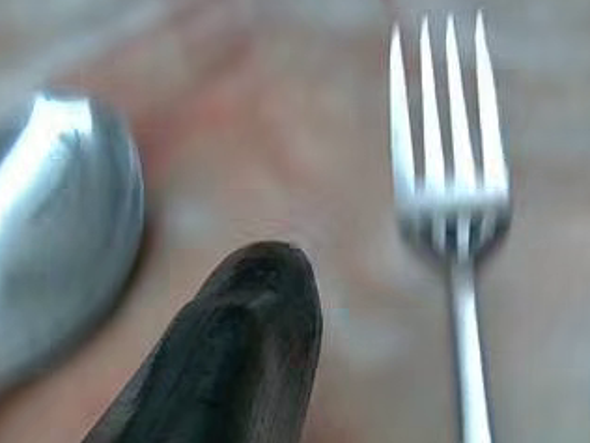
The range from the camera to the fork at pixel <456, 199> is 15 centimeters.
The image puts point <505, 182> at a depth of 15 centimeters.
Comparing point <467, 342> with point <551, 81>, the nearer to the camera is point <467, 342>.
Of point <19, 354> and point <525, 146>, the one sitting further away is point <525, 146>.
From the look of it, the spoon at pixel <28, 230> is 14 centimeters from the camera.
Relative to the camera, point <566, 361> sits at a depth of 12 centimeters.
From the viewpoint of this photo, point <140, 221> is 15 centimeters away.
